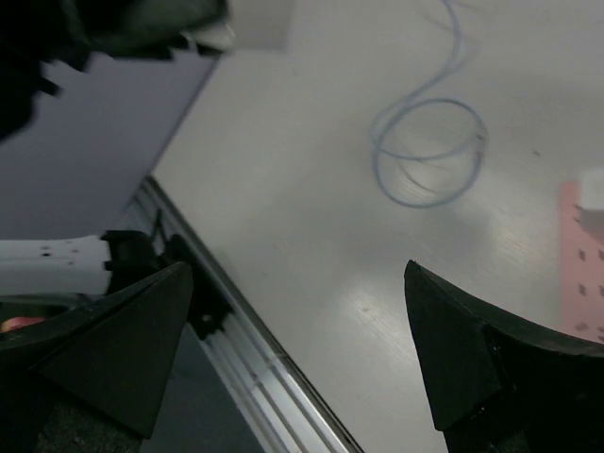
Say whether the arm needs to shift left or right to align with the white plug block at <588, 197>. Right
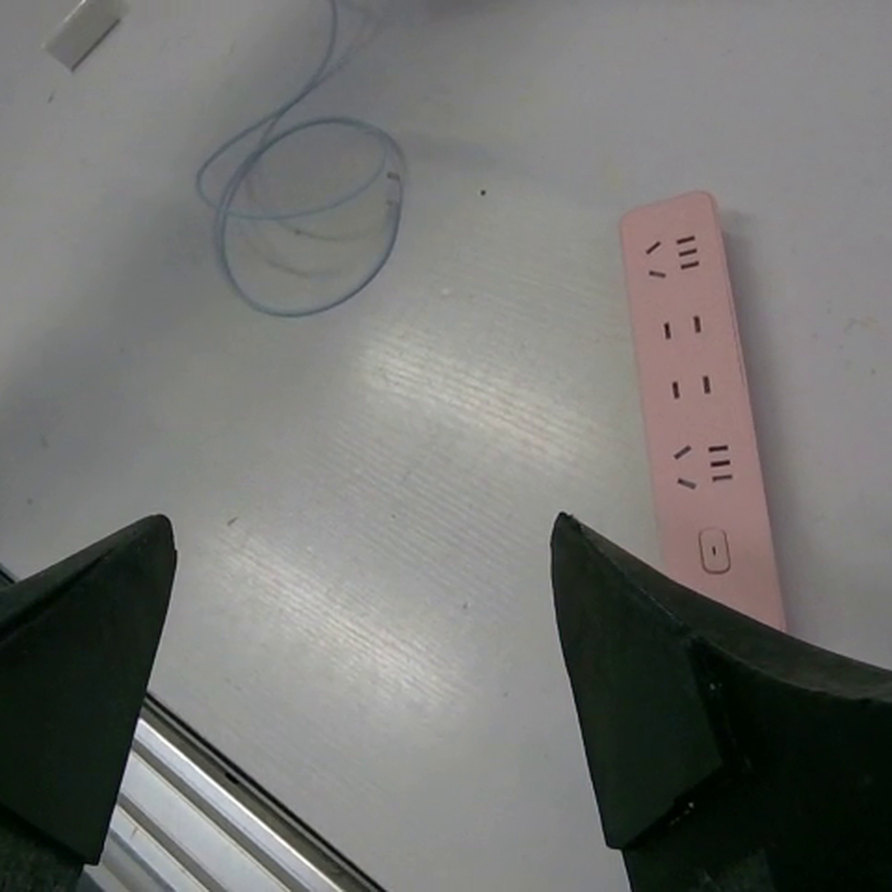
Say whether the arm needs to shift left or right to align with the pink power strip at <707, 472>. Right
